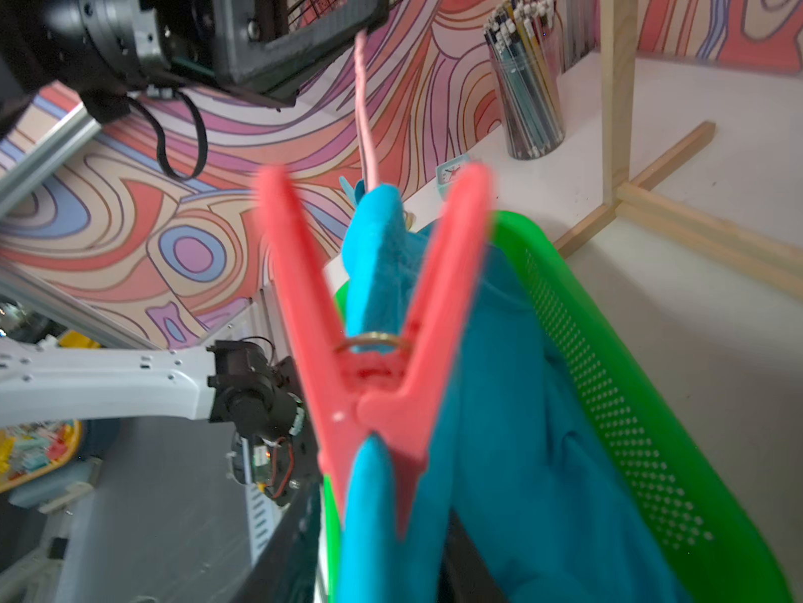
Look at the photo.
The side offset from the fingertips to the green basket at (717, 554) works out to 7 in to the right.
From the wrist cam's viewpoint, getting the tool on the green basket means going down.
